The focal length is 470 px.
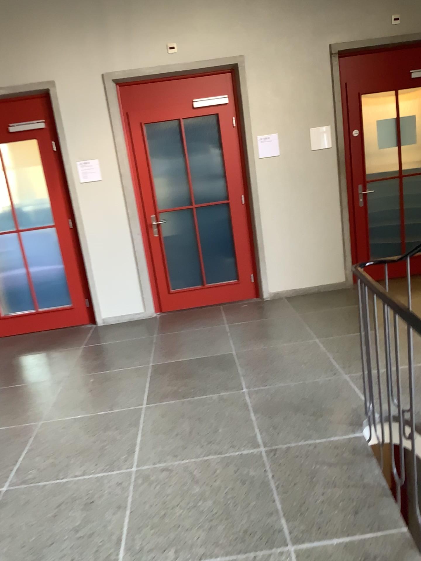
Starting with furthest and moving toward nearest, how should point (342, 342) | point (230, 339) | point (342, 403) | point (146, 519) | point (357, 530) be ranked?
point (230, 339) > point (342, 342) > point (342, 403) > point (146, 519) > point (357, 530)

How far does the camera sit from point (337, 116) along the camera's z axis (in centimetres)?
477

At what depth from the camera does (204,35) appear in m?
4.50

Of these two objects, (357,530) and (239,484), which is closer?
(357,530)

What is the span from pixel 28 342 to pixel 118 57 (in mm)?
2923

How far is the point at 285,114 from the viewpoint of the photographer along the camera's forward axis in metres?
4.71

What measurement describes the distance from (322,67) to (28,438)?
13.7ft

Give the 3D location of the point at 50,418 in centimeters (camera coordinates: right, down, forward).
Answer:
(-108, 94, 314)

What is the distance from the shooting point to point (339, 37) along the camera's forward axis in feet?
15.0

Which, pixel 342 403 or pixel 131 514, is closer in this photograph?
pixel 131 514

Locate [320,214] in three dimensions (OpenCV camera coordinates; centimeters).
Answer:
(115, -68, 497)

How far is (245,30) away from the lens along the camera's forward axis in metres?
4.51

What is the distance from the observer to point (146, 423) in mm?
2920

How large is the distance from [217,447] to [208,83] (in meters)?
3.54

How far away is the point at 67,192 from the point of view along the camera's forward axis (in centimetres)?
476

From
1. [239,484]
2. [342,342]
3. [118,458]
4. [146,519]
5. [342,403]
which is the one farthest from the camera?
[342,342]

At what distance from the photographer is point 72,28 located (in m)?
4.39

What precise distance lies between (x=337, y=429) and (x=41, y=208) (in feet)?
12.0

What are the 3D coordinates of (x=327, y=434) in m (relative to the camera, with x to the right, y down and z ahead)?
(0.63, 0.85, 2.56)

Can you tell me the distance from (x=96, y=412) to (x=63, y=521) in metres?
1.01

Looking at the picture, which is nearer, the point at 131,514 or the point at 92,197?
the point at 131,514

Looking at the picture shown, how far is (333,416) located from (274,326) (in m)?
1.64

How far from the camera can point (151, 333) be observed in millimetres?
4523
